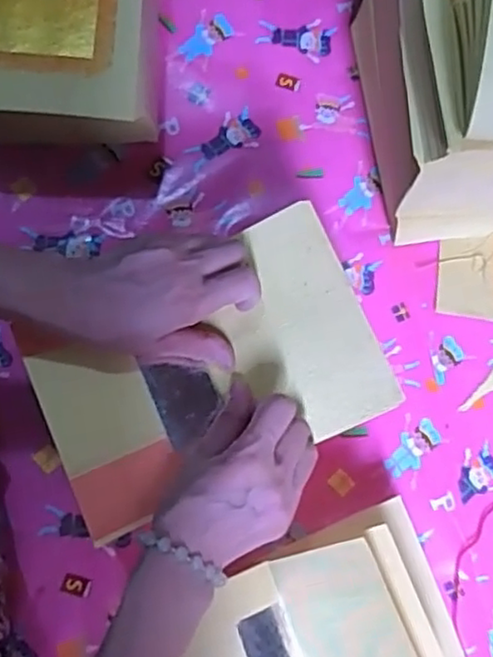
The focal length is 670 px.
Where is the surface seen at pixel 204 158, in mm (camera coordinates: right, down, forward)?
(-39, -166, 641)

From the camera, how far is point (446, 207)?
56.5 cm

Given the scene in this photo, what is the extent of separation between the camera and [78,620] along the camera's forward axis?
582 mm

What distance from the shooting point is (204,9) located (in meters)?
0.654

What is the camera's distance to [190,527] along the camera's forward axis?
41.2cm

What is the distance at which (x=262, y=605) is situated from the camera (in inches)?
21.25

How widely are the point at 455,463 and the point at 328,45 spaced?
1.397ft

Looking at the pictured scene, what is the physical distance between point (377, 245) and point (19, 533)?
1.334ft

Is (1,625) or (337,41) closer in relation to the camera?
(1,625)

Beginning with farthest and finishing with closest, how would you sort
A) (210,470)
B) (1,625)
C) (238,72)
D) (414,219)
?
(238,72) > (414,219) > (1,625) > (210,470)

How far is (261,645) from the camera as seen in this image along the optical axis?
0.535m

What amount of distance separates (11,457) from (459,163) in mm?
442

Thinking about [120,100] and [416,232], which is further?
[416,232]

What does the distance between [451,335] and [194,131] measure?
0.315 metres

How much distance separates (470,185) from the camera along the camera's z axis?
0.516 meters

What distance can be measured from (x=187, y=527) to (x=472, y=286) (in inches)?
14.60

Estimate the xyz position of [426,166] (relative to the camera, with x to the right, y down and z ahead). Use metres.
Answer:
(0.133, -0.120, 0.480)

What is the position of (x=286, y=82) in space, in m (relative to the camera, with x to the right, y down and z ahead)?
(0.041, -0.246, 0.651)

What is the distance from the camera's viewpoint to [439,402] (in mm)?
616

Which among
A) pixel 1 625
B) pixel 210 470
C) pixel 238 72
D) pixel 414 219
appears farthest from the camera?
pixel 238 72

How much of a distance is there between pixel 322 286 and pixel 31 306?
0.191 meters

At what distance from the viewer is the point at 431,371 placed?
620mm
